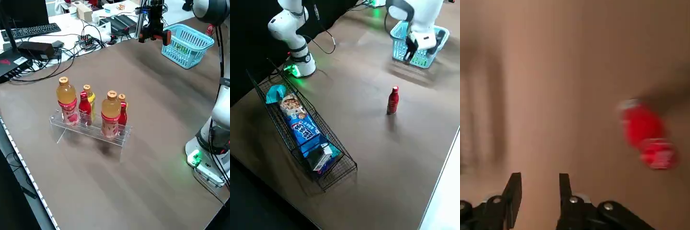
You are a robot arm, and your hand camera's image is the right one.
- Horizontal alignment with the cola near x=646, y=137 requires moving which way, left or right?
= right
